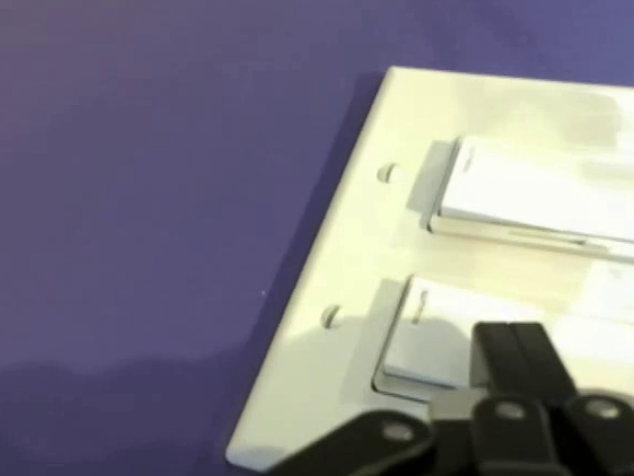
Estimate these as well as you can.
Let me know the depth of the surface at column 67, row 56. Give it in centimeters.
roughly 28.8cm
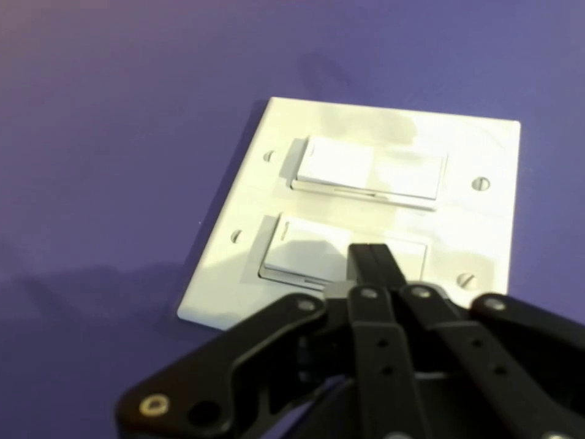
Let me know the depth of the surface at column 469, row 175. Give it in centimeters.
roughly 19.5cm
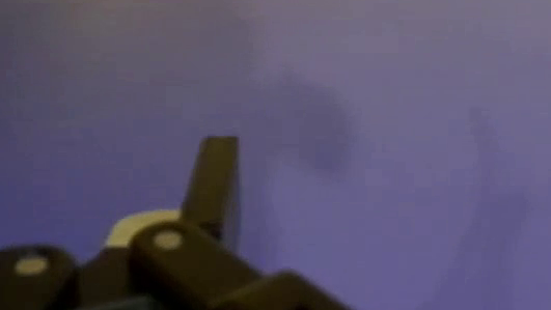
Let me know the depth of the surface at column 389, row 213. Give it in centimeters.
roughly 45.3cm
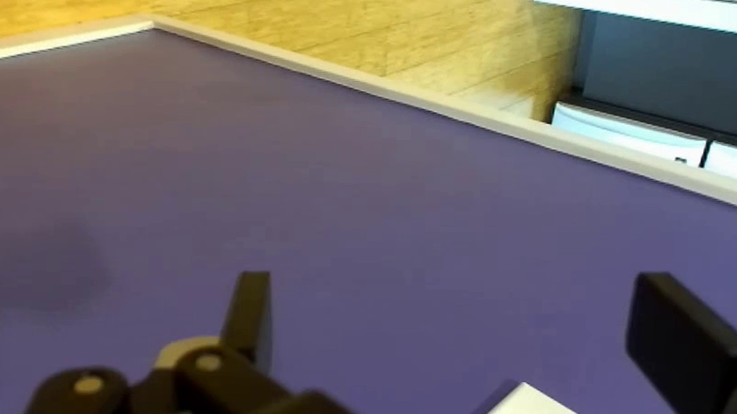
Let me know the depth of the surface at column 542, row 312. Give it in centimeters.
roughly 47.0cm
